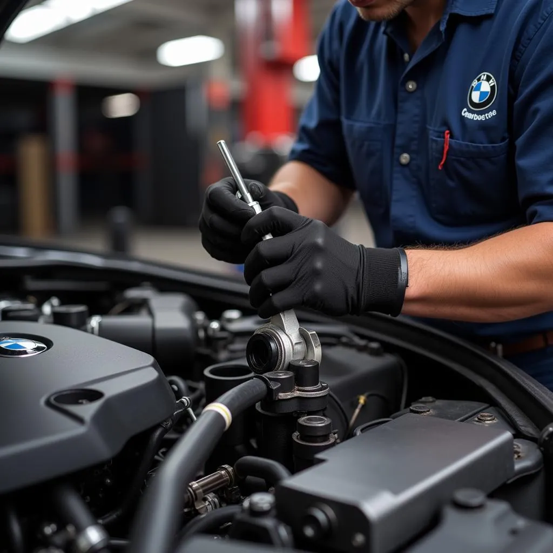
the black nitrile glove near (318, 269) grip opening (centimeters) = 9
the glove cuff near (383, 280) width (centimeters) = 8
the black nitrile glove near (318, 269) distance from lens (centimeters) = 116
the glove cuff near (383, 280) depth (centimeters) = 122
